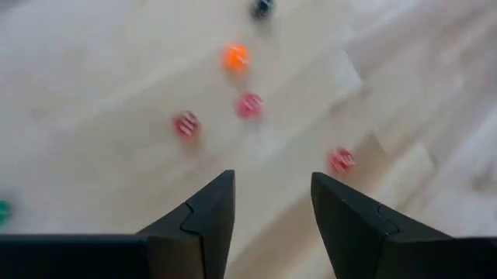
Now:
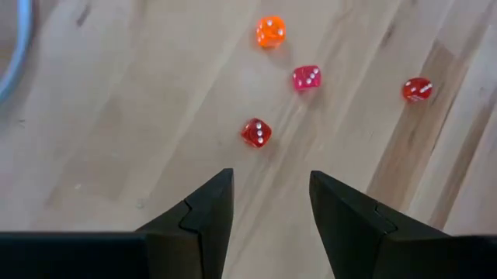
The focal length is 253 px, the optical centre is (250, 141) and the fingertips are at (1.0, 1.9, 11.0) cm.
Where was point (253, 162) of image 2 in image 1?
[172, 153]
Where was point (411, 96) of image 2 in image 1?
[336, 163]
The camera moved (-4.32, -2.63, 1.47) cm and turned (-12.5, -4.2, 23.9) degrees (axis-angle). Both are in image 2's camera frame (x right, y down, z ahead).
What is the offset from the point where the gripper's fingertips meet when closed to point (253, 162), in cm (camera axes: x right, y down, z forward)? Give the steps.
Same point in image 1: (172, 153)
Lens distortion: small
Corrected for the turn = (172, 153) rotated by (12.5, 4.2, -23.9) degrees = (191, 126)
Shift in x = 191 − 253 = -62 px
Pixels from centre = 191 − 250 = -59 px
Depth = (focal length × move right − pixels from centre × move ahead) ÷ shift = (253 × (-4.32) − (-59) × 1.47) ÷ (-62) = (-1092.96 − (-86.73)) ÷ (-62) = -1006.23 ÷ (-62) = 16.2 cm
Right of the camera = (x − centre x) × depth ÷ focal length = (253 − 250) × 16.2 ÷ 253 = 0.2 cm
Down from the camera = (y − centre y) × depth ÷ focal length = (162 − 141) × 16.2 ÷ 253 = 1.3 cm
Offset = (right, down, depth) − fingertips = (0.2, 1.3, 16.2) − (1.0, 1.9, 11.0) = (-0.8, -0.6, 5.2) cm
Between the fingers? no
